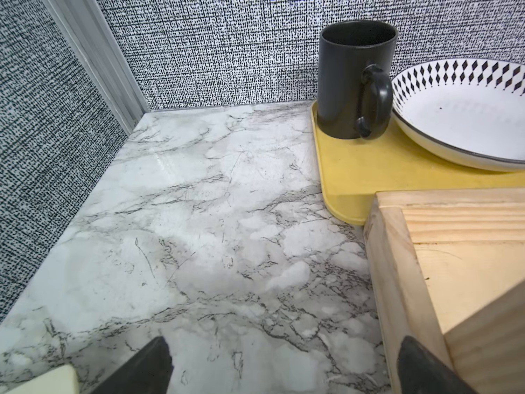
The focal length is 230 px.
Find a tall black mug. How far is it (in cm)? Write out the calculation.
Location: (354, 79)
Endpoints: (317, 77), (390, 82)
Size in pixels = sqrt((390 - 317)^2 + (82 - 77)^2) = 73 px
Physical size ≈ 8.0 cm
Distance = focal length * physical size / size in pixels = 230 * 8.0 / 73 = 25.2 cm
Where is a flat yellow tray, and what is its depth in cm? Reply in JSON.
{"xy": [345, 174], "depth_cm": 25.1}
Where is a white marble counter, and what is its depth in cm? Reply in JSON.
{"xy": [189, 218], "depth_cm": 23.9}
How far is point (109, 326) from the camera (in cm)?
18.2
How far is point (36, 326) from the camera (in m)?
0.19
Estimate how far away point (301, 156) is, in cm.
28.0
